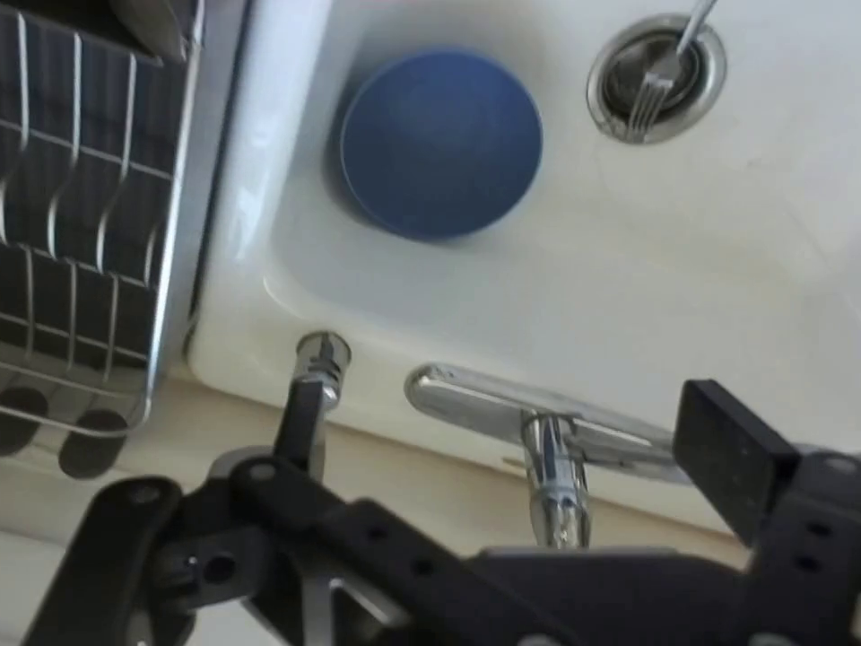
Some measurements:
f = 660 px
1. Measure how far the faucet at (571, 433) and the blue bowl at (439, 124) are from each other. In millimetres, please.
278
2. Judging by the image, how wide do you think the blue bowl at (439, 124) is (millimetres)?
167
